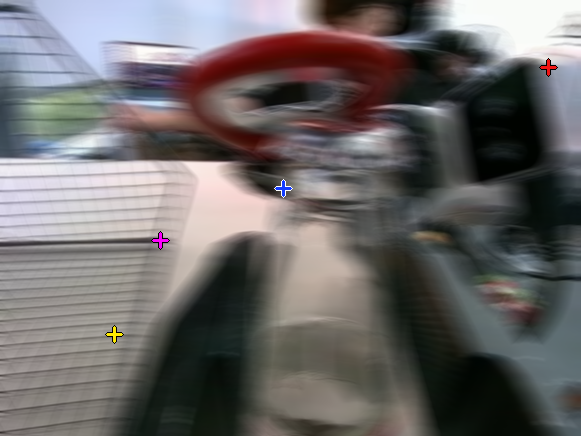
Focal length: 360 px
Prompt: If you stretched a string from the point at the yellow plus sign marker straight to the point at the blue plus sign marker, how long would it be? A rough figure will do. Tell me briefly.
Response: Straight line: 22 centimetres.

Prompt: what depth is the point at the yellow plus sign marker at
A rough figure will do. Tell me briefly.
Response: The point at the yellow plus sign marker sits about 25 centimetres away.

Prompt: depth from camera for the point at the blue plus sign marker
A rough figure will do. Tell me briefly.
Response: It's 9 centimetres away.

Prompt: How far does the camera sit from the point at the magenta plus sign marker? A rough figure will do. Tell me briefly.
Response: It's roughly 36 centimetres from the lens.

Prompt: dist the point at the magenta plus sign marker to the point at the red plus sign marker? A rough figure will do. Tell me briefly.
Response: My estimate is 33 centimetres.

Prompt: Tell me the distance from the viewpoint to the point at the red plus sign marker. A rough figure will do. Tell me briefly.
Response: The depth is 13 centimetres.

